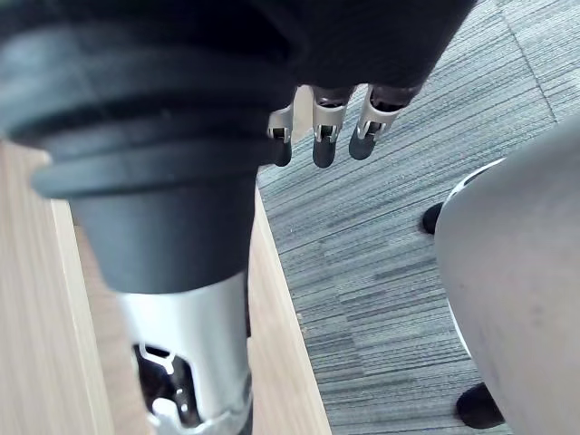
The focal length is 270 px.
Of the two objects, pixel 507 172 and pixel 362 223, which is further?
pixel 362 223

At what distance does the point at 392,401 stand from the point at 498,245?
551 mm

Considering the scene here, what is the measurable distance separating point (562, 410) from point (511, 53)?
2.019 feet

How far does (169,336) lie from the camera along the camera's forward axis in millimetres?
60

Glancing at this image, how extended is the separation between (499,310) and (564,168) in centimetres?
7.0

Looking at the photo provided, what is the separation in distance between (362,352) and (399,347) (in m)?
0.077

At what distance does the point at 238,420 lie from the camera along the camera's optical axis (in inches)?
2.87

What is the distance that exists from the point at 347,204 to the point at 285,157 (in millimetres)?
454

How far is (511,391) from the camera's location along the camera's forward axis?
0.127 meters

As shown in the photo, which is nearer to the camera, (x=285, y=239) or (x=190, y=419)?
(x=190, y=419)

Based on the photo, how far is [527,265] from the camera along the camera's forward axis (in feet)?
0.393

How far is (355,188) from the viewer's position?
0.597 m

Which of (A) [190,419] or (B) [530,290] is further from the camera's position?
(B) [530,290]

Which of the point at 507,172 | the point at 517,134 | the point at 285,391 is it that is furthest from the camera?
the point at 285,391

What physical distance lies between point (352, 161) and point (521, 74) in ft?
1.065

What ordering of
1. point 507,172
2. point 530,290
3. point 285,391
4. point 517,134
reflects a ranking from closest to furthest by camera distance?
point 530,290
point 507,172
point 517,134
point 285,391

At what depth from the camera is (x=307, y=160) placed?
653 mm

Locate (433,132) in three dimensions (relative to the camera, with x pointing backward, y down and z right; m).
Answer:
(-0.530, -0.188, 0.296)

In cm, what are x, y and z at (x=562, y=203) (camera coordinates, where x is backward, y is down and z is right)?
(-11.2, -1.1, 11.9)

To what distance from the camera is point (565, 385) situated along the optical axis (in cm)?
10.4

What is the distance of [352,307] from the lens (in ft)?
1.948

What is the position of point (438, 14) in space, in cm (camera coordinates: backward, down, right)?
(-6.1, -4.9, 3.6)

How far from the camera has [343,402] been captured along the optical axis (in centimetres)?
59.3
